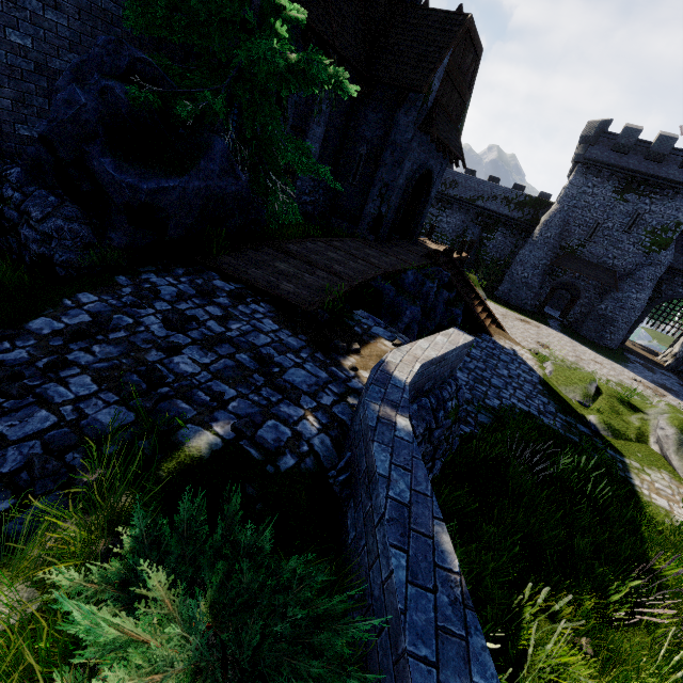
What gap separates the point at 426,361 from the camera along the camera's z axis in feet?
15.8

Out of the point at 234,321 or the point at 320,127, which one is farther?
the point at 320,127

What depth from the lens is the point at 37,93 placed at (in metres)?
6.67

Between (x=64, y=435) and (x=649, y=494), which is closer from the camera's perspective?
(x=64, y=435)

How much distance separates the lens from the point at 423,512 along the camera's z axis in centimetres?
250

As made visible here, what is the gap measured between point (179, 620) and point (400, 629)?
3.95 ft

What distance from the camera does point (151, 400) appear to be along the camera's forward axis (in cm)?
334

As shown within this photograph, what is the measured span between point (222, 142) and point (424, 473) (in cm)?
661

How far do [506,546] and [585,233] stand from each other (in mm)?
36366

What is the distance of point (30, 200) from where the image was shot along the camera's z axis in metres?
5.98

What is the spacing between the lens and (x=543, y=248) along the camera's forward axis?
3362 centimetres

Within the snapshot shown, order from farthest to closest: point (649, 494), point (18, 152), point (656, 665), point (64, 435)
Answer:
point (649, 494) → point (18, 152) → point (656, 665) → point (64, 435)

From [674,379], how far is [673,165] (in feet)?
59.0

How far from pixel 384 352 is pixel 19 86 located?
8474 millimetres

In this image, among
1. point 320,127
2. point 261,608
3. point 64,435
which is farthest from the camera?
point 320,127

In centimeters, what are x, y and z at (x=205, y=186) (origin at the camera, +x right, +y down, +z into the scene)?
(-243, -278, 611)

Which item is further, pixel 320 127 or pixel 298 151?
pixel 320 127

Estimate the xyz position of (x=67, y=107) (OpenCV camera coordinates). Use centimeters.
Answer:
(-377, -323, 471)

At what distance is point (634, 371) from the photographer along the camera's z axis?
27.1 m

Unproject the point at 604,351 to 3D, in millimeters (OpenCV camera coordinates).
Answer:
(23579, 909, 30609)

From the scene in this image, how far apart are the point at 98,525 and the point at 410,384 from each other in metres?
3.52

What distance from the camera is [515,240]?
124 feet

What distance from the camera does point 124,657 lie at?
1.14 metres
